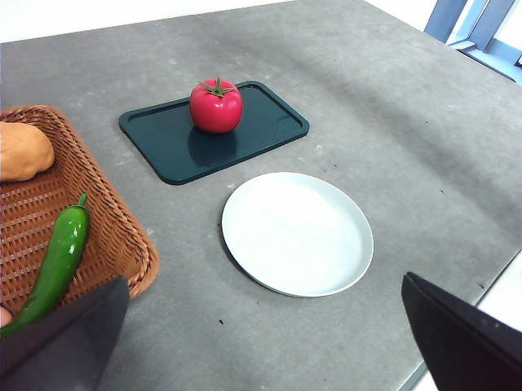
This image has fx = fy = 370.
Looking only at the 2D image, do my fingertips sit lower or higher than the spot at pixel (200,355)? higher
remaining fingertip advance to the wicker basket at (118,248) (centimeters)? 22.0 centimeters
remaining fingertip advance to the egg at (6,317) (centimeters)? 14.2 centimeters
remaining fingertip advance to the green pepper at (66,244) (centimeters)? 21.3 centimeters
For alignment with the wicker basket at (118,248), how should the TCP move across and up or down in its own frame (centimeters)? left 14.7 centimeters / down 10.7 centimeters
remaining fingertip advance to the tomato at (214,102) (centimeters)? 43.1 centimeters
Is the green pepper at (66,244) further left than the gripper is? yes
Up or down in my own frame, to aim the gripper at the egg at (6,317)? down
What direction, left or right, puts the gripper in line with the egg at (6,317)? left
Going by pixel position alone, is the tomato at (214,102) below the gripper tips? no
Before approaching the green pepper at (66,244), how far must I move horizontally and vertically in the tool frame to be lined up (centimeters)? left 19.3 centimeters / down 9.8 centimeters
